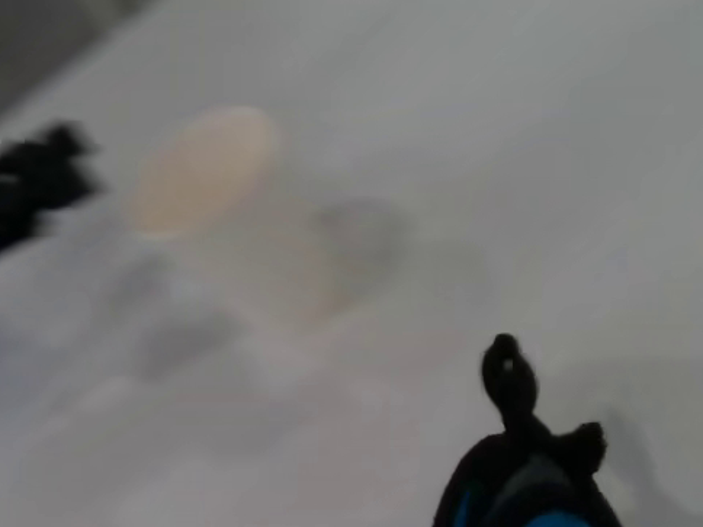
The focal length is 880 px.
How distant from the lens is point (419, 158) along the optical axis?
0.44 meters

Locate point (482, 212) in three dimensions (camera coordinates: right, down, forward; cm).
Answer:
(6.0, -2.3, 40.2)

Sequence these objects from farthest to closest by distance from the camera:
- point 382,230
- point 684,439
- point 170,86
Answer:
point 170,86, point 382,230, point 684,439

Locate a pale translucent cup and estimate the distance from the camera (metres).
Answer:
(228, 211), 0.328 metres

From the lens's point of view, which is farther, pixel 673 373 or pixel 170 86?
pixel 170 86

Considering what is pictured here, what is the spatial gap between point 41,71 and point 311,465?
0.61m

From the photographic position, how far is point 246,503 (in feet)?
1.15

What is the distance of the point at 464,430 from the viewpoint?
1.091 ft

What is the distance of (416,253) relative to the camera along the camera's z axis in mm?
402

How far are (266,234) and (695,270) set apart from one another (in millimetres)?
166

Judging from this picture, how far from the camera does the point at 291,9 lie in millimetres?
599

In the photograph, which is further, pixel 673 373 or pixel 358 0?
pixel 358 0

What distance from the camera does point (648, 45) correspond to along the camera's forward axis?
433 mm

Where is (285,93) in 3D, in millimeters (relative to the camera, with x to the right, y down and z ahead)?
(-40, -103, 532)

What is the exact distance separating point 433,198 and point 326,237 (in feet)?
0.18

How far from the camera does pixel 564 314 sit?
13.71 inches

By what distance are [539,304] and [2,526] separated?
257 mm

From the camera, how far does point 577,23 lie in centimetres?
46.5
